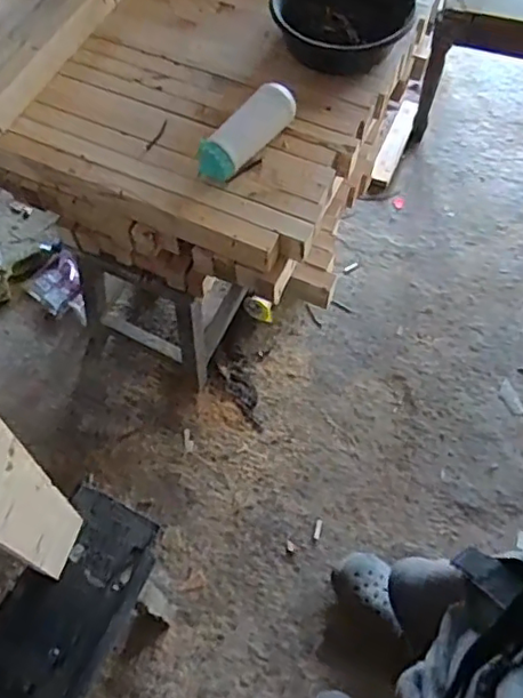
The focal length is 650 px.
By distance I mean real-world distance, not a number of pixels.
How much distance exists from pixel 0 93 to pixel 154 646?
1.11 m

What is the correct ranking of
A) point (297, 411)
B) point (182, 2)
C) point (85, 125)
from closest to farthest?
1. point (85, 125)
2. point (182, 2)
3. point (297, 411)

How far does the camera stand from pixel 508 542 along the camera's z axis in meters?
1.48

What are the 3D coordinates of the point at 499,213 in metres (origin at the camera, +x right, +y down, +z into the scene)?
(0.680, -0.391, 1.849)

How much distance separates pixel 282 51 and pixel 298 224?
333 mm

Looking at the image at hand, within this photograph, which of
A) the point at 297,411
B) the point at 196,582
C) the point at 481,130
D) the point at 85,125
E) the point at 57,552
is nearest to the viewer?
the point at 57,552

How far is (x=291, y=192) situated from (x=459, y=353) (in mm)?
867

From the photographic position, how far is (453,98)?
2.02 meters

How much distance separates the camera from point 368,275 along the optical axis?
177.6 cm

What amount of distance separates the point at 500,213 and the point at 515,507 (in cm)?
81.6

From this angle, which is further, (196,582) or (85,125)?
(196,582)

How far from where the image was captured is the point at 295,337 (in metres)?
1.69

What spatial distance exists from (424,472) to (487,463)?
0.15 metres

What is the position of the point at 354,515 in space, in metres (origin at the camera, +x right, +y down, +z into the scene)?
(0.205, 0.364, 1.508)

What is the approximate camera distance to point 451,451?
156.6 centimetres

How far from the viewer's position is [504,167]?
1929 millimetres

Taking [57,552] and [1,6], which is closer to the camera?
[57,552]

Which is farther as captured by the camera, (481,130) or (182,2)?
(481,130)

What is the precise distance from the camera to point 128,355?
1665 millimetres

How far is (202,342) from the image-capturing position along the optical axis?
5.435 ft

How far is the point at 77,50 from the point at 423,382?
1093 mm

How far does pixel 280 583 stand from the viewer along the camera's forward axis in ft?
4.76

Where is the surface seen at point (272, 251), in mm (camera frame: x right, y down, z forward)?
(16, -145, 956)
